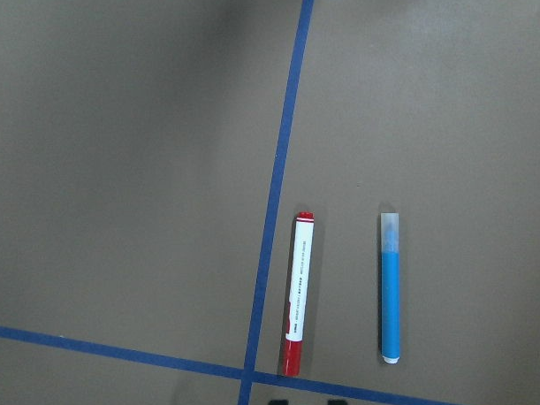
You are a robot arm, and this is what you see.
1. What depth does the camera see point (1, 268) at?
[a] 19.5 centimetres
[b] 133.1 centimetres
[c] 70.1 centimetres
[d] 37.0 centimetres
[d] 37.0 centimetres
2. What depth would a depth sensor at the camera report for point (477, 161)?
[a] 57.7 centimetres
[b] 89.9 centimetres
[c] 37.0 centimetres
[c] 37.0 centimetres
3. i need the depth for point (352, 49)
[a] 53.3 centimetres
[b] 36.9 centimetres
[b] 36.9 centimetres
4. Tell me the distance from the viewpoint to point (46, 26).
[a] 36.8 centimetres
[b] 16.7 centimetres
[a] 36.8 centimetres
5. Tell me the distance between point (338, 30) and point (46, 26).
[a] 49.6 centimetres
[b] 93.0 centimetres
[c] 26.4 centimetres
[c] 26.4 centimetres
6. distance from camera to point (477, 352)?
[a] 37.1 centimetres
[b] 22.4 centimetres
[a] 37.1 centimetres
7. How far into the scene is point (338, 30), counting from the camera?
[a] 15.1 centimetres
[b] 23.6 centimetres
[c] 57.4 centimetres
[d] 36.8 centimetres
[d] 36.8 centimetres
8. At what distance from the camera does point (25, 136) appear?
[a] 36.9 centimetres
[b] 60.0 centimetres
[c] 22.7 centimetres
[a] 36.9 centimetres
